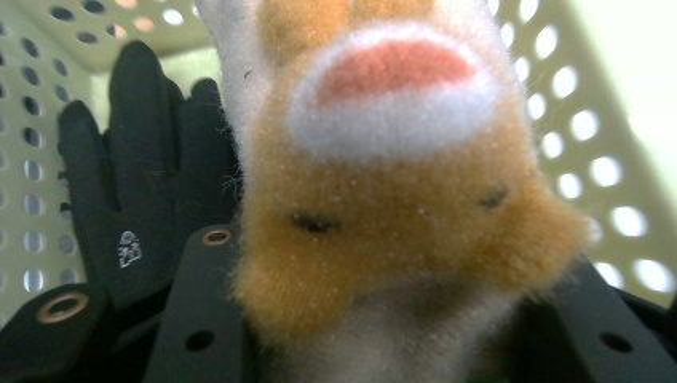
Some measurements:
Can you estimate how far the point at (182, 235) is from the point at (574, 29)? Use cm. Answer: 14.6 cm
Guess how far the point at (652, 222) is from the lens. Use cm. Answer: Somewhere near 9.1 cm.
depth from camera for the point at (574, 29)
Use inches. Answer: The depth is 4.0 in.
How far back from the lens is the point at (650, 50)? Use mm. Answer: 185 mm from the camera.
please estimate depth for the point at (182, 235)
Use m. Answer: That's 0.129 m.
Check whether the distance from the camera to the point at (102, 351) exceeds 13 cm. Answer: Nope
